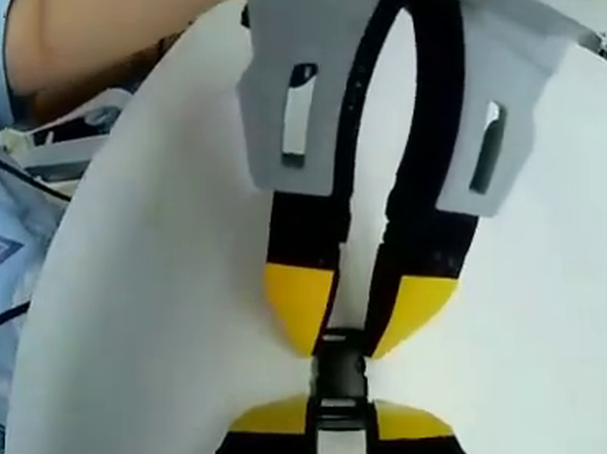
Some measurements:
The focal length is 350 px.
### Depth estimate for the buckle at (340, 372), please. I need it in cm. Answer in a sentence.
I'd estimate 11.9 cm.

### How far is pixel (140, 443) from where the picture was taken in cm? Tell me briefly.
Approximately 10.1 cm.

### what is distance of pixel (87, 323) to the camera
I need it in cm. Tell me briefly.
About 12.6 cm from the camera.

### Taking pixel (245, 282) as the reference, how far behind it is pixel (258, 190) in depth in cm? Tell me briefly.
Something like 2.8 cm.

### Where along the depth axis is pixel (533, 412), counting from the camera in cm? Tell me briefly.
Approximately 10.9 cm.

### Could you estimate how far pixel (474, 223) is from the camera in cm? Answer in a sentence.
Its depth is about 9.2 cm.

